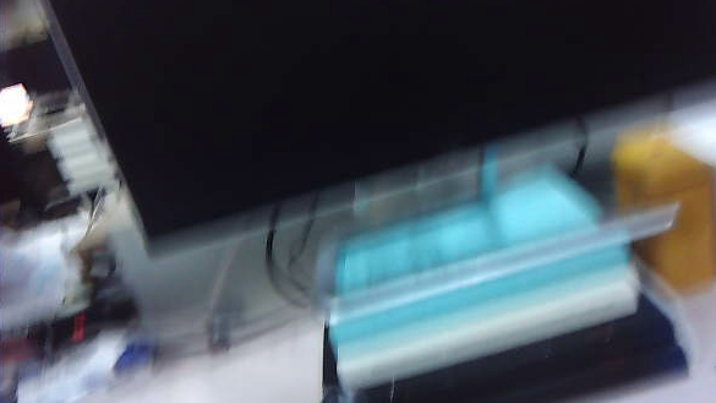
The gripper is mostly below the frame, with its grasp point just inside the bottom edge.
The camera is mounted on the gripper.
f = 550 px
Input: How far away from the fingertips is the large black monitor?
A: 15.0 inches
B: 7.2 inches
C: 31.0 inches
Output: A
